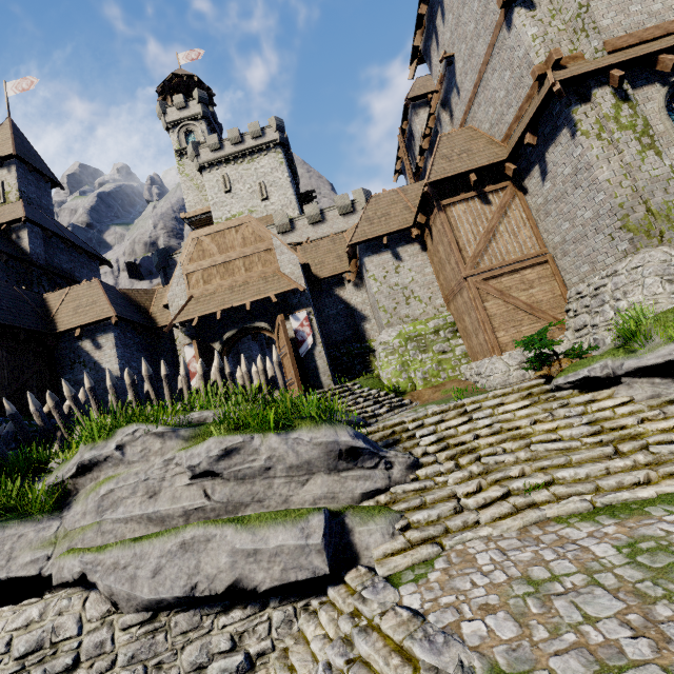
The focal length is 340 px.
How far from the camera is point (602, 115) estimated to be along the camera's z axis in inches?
359

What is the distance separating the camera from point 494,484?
6945 millimetres

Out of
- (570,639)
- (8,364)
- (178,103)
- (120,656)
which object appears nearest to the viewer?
(570,639)

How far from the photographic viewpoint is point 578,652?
3283 millimetres

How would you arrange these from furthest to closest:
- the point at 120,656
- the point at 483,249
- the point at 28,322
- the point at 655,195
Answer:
the point at 28,322
the point at 483,249
the point at 655,195
the point at 120,656

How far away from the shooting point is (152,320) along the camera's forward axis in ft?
61.3

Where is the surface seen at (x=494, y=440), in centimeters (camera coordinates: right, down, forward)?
(373, 246, 798)

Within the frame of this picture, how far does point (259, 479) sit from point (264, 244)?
11.7m

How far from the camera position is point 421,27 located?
1584 centimetres

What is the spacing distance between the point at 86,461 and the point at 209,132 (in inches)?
1937

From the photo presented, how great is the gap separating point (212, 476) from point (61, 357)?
1384cm

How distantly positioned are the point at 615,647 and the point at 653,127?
12.0 meters

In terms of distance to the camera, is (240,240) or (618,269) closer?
(618,269)

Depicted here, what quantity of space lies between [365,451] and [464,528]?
227 centimetres

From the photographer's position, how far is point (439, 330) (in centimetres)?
1415

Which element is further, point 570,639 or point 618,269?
point 618,269

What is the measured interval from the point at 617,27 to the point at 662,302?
835cm

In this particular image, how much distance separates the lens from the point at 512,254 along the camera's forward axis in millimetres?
11859

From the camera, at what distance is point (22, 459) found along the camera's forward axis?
8.11 meters

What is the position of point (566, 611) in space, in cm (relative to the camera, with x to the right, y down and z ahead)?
(260, 311, 383)

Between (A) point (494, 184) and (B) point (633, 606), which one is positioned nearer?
(B) point (633, 606)

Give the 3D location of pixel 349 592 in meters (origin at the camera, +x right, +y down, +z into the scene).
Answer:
(0.20, 4.30, 5.68)

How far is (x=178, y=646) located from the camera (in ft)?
18.8
